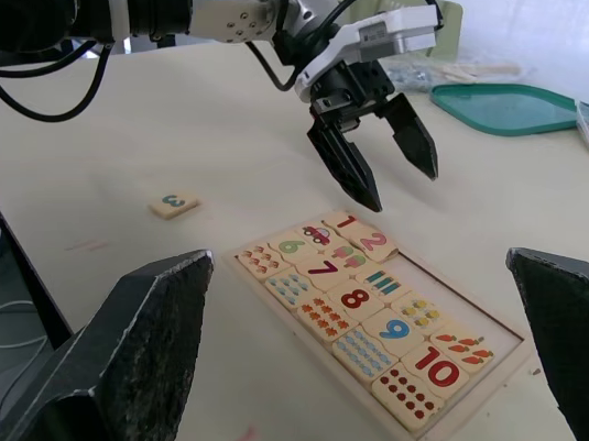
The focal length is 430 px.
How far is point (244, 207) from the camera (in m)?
0.393
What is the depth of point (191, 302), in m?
0.088
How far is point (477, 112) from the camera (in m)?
0.629
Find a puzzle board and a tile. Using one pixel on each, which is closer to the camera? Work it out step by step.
Puzzle board: at (411, 345), depth ≈ 27.7 cm
Tile: at (401, 392), depth ≈ 24.9 cm
Compare the depths: 24.9 < 27.7
Closer: tile
